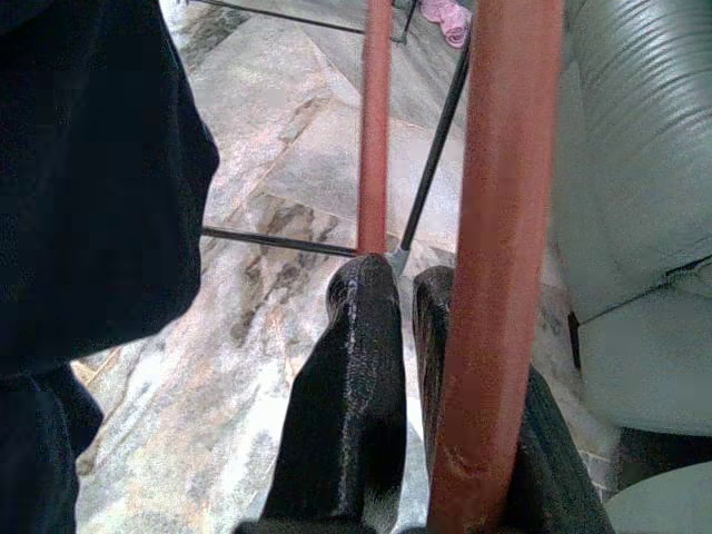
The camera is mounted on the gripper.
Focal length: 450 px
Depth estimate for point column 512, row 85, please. 5.3 cm
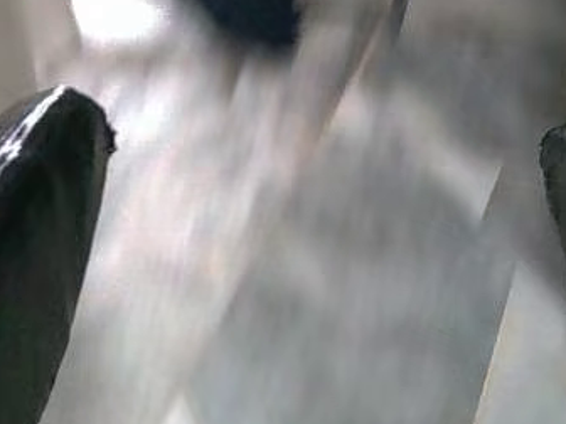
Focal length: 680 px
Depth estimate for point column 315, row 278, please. 86.4 cm
